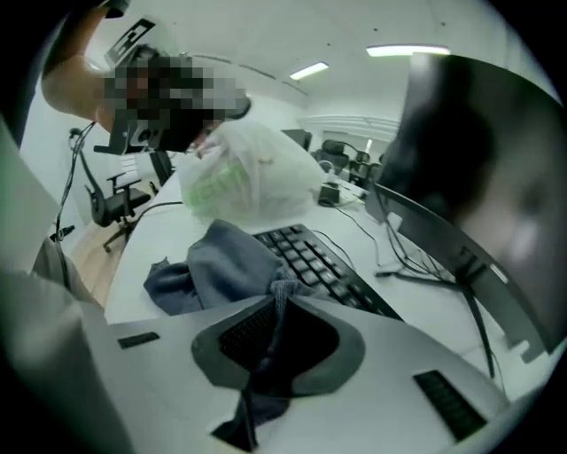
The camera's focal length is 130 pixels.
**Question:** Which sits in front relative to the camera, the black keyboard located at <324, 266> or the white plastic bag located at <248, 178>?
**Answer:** The black keyboard.

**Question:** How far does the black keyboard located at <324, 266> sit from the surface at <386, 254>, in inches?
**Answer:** 7 in.

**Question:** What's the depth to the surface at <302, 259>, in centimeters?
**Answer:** 17 cm.

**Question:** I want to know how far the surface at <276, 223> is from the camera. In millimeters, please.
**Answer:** 270 mm.

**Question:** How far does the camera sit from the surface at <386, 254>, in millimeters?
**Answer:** 237 mm.

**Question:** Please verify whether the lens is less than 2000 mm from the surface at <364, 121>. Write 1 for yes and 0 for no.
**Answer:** 0

